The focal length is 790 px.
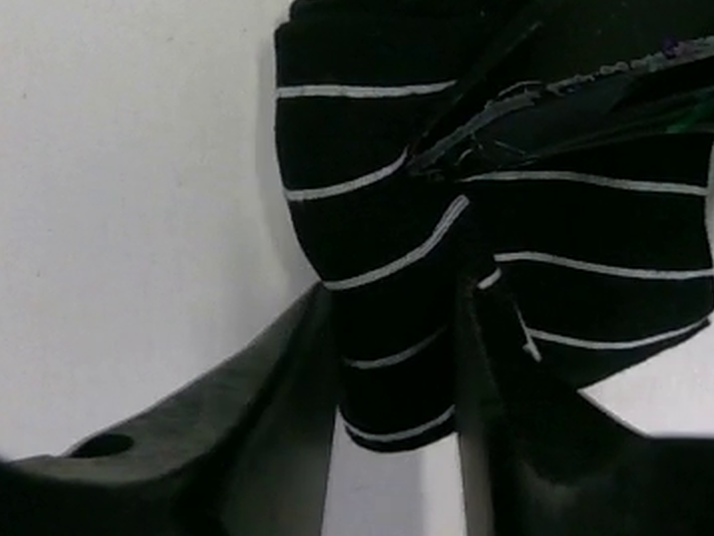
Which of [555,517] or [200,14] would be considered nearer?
[555,517]

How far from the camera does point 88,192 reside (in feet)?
0.49

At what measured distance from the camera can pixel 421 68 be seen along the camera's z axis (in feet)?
0.43

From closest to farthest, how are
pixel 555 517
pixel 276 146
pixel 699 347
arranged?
pixel 555 517
pixel 276 146
pixel 699 347

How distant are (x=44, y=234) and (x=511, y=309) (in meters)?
0.09

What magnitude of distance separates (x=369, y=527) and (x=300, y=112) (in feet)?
0.34

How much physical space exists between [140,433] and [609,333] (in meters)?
0.10

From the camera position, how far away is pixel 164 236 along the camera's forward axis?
155 mm

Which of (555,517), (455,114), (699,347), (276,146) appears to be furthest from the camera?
(699,347)

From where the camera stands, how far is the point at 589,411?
86 mm

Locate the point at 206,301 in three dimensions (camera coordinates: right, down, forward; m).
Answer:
(-0.030, 0.006, 0.161)

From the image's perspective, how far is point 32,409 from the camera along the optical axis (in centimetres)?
16.4

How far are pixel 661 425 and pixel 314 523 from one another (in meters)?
0.11

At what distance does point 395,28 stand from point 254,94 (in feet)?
0.10

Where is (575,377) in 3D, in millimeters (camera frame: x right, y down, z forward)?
(45, 23, 161)

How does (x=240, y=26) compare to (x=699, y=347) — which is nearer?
(x=240, y=26)

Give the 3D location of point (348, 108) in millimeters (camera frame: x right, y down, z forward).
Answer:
(-1, -27, 132)

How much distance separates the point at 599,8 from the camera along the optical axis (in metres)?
0.10

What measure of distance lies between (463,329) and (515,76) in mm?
40

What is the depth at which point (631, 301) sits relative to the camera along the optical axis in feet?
0.51

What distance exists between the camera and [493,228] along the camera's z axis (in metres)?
0.15

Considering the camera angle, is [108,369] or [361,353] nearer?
[361,353]

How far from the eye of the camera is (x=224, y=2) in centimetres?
14.0
